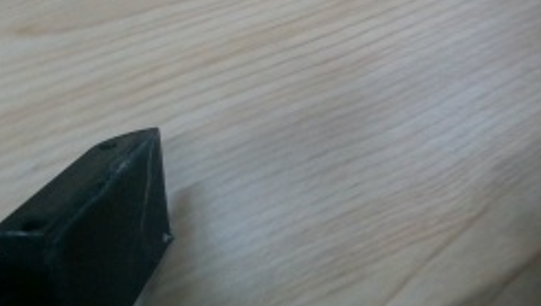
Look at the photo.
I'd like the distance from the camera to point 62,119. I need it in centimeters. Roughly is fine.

13

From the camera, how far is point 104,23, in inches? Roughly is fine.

5

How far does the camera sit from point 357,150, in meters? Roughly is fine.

0.12

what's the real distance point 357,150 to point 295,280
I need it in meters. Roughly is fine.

0.04

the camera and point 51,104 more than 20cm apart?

No

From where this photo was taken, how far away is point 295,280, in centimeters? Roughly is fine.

12

